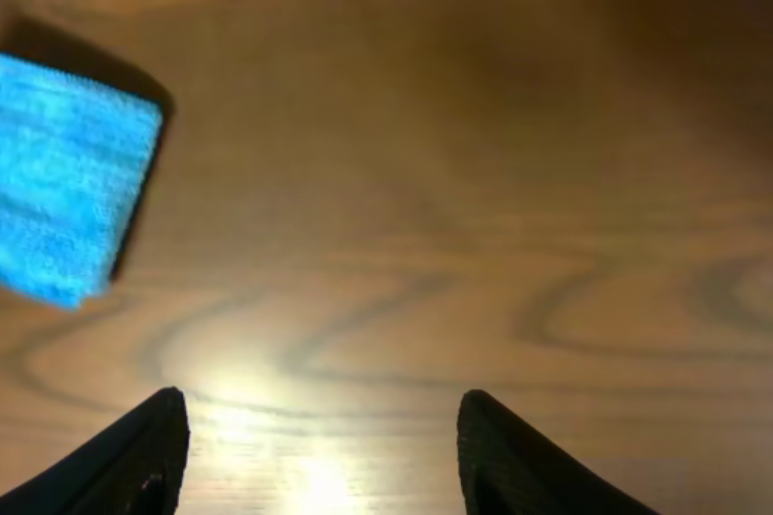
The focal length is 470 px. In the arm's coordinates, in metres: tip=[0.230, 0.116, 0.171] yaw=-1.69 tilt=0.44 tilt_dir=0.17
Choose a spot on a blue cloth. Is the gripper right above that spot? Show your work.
Blue cloth: at (9, 145)
Going straight down, the gripper lands at: (360, 311)
Gap right in the picture ≈ -0.193 m
Gap up in the picture ≈ 0.094 m
Picture right, in the arm's axes = (cos(yaw), sin(yaw)) = (cos(-1.69), sin(-1.69)) = (-0.119, -0.993)
Picture up, in the arm's axes = (-sin(yaw), cos(yaw)) = (0.993, -0.119)
Move = gap right · picture right + gap up · picture up = -0.193 · (-0.119, -0.993) + 0.094 · (0.993, -0.119) = (0.116, 0.180) m
Target = tip + move = (0.230, 0.116) + (0.116, 0.180) = (0.346, 0.296) m
Length of the move = √(0.116² + 0.180²) = 0.214 m
Lined up (within 0.02 m)? 0.214 ≥ 0.02, so no
